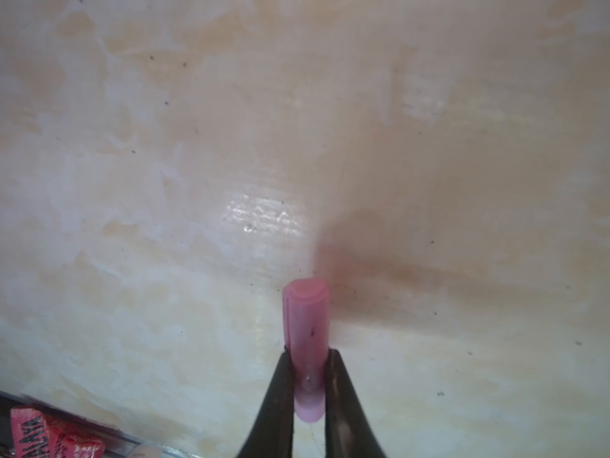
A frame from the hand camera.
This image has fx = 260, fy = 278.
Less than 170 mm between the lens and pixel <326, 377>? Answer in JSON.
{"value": true}
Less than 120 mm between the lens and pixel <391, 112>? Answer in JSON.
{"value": true}
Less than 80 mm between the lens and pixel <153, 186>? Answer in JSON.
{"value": false}
